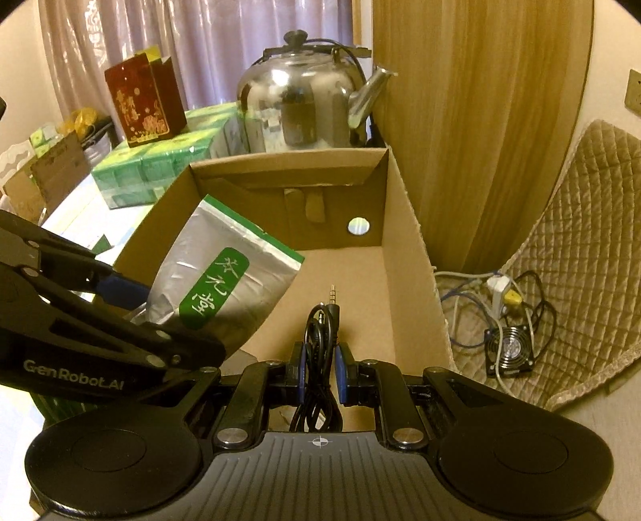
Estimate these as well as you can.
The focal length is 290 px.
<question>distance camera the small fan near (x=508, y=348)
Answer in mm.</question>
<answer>I'd estimate 545 mm.</answer>
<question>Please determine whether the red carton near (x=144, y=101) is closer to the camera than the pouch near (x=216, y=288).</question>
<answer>Nope.</answer>
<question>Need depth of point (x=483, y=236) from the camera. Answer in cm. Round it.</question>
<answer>Roughly 73 cm from the viewpoint.</answer>
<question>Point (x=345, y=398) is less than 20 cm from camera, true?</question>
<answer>Yep.</answer>
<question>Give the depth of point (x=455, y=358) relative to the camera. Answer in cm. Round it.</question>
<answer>That's 59 cm.</answer>
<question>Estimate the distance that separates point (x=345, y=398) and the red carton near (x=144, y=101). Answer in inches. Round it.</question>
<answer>roughly 21 in</answer>
